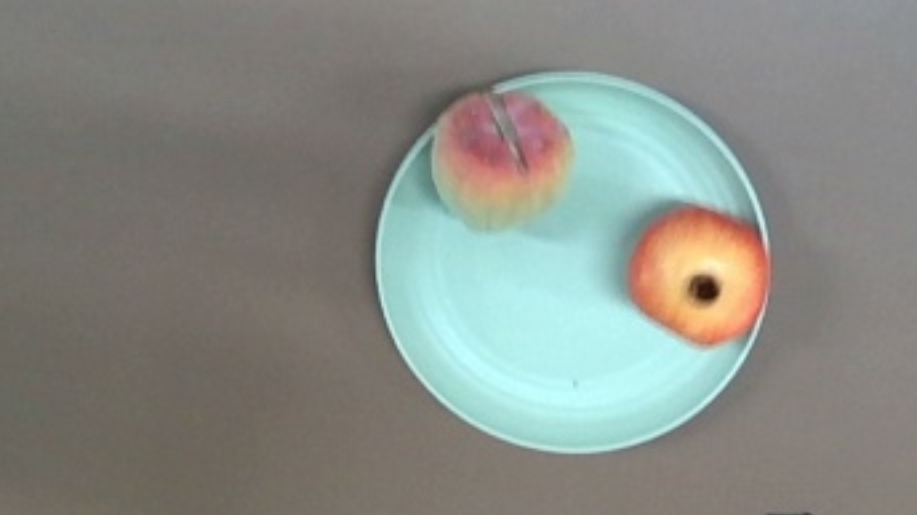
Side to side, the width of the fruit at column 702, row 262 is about 7.5 cm.
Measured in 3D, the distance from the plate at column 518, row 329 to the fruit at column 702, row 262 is 13.0 cm.
